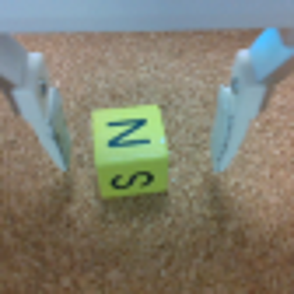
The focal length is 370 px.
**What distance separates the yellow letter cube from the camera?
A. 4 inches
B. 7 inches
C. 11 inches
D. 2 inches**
B. 7 inches

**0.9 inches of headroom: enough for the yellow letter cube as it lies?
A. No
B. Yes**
A. No

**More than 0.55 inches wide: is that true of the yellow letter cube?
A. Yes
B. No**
A. Yes

